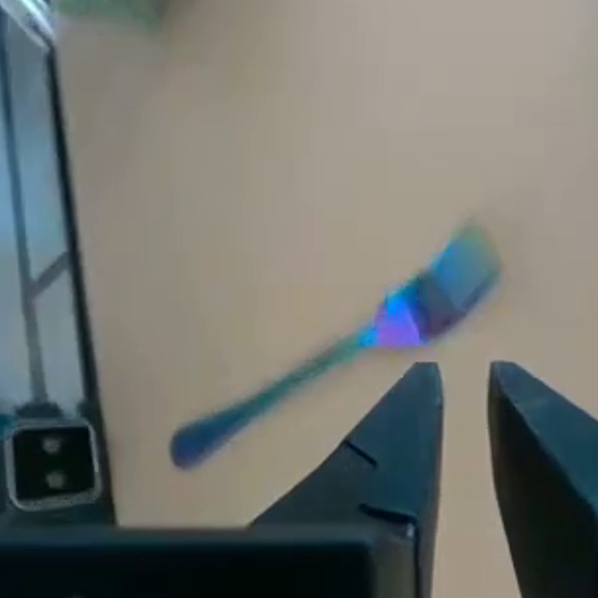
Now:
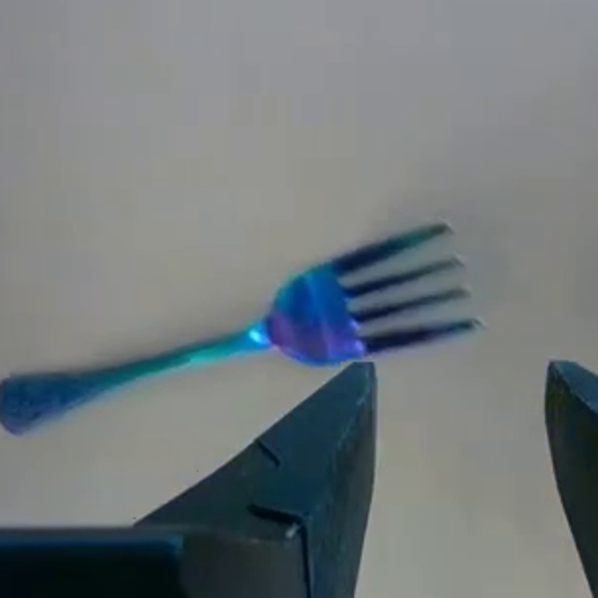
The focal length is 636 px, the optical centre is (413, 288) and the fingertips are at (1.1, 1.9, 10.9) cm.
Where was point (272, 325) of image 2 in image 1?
[379, 327]
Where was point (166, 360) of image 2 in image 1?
[307, 374]
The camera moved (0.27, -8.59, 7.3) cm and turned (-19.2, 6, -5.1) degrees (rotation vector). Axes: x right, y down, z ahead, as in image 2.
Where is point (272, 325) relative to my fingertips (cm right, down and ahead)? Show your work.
Match in image 1: (379, 327)
Lens distortion: small
With the camera's turn undone = (379, 327) rotated by (19.2, -6, 5.1) degrees = (315, 102)
Parallax in y = 102 − 325 = -223 px
Pixels from centre = 102 − 288 = -186 px
Depth = (focal length × move down − pixels from centre × move ahead) ÷ parallax = (636 × (-8.59) − (-186) × 7.3) ÷ (-223) = (-5463.24 − (-1357.8)) ÷ (-223) = -4105.44 ÷ (-223) = 18.4 cm
Right of the camera = (x − centre x) × depth ÷ focal length = (272 − 413) × 18.4 ÷ 636 = -4.1 cm
Down from the camera = (y − centre y) × depth ÷ focal length = (325 − 288) × 18.4 ÷ 636 = 1.1 cm
Offset = (right, down, depth) − fingertips = (-4.1, 1.1, 18.4) − (1.1, 1.9, 10.9) = (-5.2, -0.8, 7.5) cm
Is that point where the fingertips would close? no
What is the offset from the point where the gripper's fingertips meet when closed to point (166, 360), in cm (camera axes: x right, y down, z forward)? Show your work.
Match in image 1: (307, 374)
Lens distortion: small
With the camera's turn undone = (307, 374) rotated by (19.2, -6, 5.1) degrees = (237, 145)
Parallax in y = 145 − 360 = -215 px
Pixels from centre = 145 − 288 = -143 px
Depth = (focal length × move down − pixels from centre × move ahead) ÷ parallax = (636 × (-8.59) − (-143) × 7.3) ÷ (-215) = (-5463.24 − (-1043.9)) ÷ (-215) = -4419.34 ÷ (-215) = 20.6 cm
Right of the camera = (x − centre x) × depth ÷ focal length = (166 − 413) × 20.6 ÷ 636 = -8.0 cm
Down from the camera = (y − centre y) × depth ÷ focal length = (360 − 288) × 20.6 ÷ 636 = 2.3 cm
Offset = (right, down, depth) − fingertips = (-8.0, 2.3, 20.6) − (1.1, 1.9, 10.9) = (-9.1, 0.4, 9.7) cm
Is that point where the fingertips would close? no
